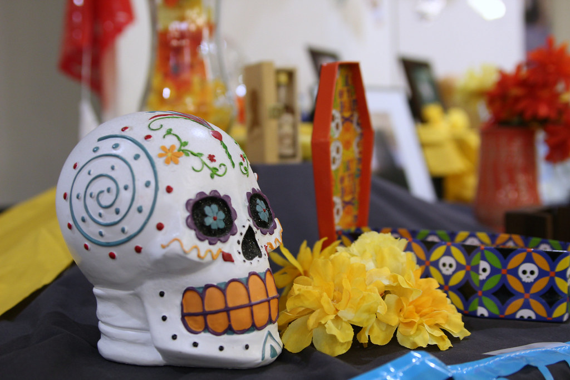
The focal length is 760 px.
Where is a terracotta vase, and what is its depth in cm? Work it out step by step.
Location: (506, 173)
Edges: (495, 230), (514, 127)
Span in the image = √((514 − 495)² + (230 − 127)²) = 105 px
Physical span ≈ 16.3 cm
Distance = focal length × physical span / span in the image = 760 × 16.3 / 105 = 118.0 cm
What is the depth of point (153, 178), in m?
0.62
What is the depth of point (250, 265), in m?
0.65
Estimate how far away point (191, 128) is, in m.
0.65
